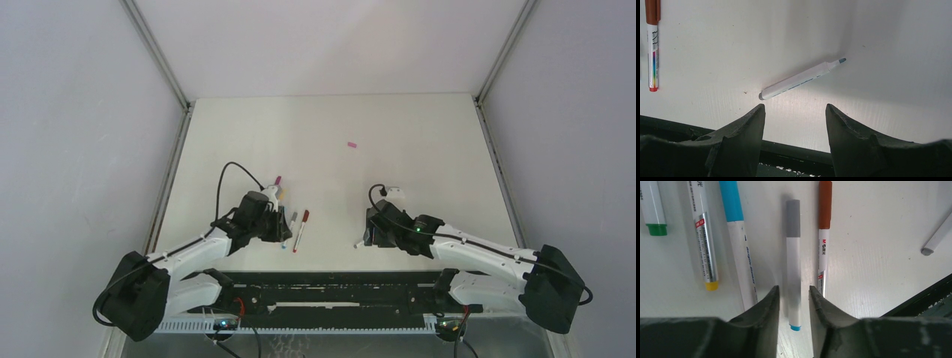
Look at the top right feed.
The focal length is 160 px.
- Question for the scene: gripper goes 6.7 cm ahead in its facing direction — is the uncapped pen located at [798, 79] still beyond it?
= No.
